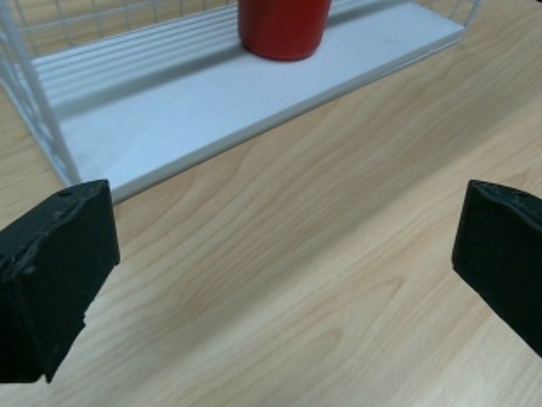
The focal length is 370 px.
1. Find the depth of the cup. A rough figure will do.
277 mm
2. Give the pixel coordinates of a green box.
not in this picture
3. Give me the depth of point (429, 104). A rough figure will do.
317 mm
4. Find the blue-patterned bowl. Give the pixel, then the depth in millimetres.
no blue-patterned bowl in view
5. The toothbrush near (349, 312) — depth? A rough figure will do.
no toothbrush in this image
